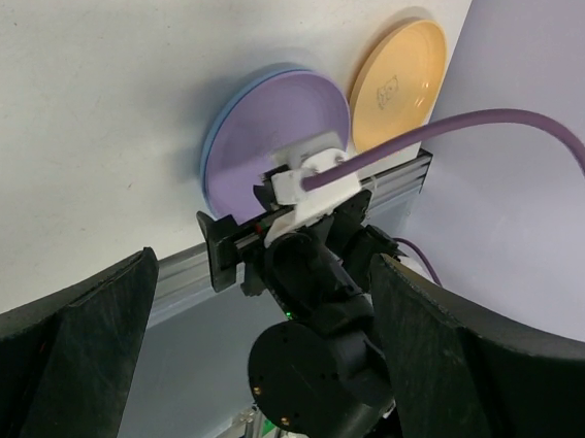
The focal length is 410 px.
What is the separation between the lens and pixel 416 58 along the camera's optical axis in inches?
22.95

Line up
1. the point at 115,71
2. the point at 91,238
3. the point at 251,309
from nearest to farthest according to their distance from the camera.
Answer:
the point at 115,71 < the point at 91,238 < the point at 251,309

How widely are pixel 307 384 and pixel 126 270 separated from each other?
0.405ft

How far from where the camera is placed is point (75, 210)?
36.0 cm

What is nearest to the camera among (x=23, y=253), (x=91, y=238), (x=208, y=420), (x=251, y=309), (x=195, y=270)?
(x=23, y=253)

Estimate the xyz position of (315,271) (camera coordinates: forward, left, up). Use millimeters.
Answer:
(277, -15, -36)

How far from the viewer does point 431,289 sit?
10.7cm

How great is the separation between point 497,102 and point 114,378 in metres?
0.73

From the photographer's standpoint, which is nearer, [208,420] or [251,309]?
[251,309]

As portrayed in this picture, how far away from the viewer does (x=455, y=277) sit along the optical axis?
0.87 metres

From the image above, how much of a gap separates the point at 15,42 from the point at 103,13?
0.06 meters

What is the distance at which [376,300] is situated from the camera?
5.62 inches

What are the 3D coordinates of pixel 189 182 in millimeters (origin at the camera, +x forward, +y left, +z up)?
(431, 111, 39)

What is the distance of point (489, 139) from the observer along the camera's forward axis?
0.71 metres

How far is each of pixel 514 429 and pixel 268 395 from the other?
0.17 meters

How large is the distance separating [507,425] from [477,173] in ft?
2.50

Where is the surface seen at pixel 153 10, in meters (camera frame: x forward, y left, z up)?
(0.310, 0.110, 0.165)

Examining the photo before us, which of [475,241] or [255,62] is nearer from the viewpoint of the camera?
[255,62]

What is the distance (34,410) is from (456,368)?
81 millimetres

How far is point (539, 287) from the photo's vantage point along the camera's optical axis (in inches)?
29.11

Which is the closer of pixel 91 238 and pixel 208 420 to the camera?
pixel 91 238

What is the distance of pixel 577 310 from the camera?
706mm

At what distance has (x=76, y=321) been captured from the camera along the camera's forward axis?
90 mm
